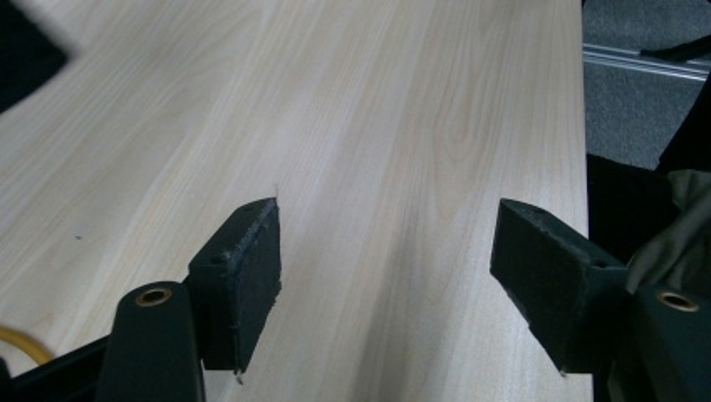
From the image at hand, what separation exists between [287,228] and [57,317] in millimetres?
112

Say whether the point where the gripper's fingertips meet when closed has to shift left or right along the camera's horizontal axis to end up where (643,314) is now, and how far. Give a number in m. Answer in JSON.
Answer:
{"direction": "right", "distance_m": 0.040}

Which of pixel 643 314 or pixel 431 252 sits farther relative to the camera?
pixel 431 252

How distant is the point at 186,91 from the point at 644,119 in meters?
1.315

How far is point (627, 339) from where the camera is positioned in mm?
67

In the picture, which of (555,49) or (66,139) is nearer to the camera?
(66,139)

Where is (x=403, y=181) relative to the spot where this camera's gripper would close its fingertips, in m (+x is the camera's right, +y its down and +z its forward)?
(0.016, -0.018, 0.084)

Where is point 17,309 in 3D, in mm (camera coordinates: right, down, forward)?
(-159, 51, 170)

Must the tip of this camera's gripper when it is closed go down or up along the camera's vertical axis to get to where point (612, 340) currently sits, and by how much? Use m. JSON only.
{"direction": "down", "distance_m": 0.020}

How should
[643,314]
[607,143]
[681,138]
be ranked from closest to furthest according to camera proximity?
1. [643,314]
2. [681,138]
3. [607,143]

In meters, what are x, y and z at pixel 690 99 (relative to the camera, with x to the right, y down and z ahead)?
(1.041, -0.317, 1.127)

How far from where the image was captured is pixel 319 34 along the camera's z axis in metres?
0.263

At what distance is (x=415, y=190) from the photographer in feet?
0.639

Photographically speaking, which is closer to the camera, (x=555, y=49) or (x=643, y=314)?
(x=643, y=314)

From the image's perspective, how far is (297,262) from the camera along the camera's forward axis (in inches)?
6.97

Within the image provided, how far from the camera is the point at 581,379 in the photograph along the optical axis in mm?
148

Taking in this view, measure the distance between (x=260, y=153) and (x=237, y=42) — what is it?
0.105 m

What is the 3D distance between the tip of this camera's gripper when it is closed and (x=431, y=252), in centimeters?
7.2

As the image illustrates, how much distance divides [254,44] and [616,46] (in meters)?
1.466

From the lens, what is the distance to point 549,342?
7.9cm

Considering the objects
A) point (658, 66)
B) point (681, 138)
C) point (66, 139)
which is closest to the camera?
point (66, 139)

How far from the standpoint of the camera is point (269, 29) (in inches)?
10.53

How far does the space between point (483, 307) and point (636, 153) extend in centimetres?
116.0

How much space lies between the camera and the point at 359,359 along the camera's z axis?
0.506 feet

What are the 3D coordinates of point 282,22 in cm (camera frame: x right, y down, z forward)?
(-5.5, -13.4, 27.1)

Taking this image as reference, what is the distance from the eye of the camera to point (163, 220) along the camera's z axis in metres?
0.191

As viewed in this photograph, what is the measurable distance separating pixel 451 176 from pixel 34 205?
0.752 feet
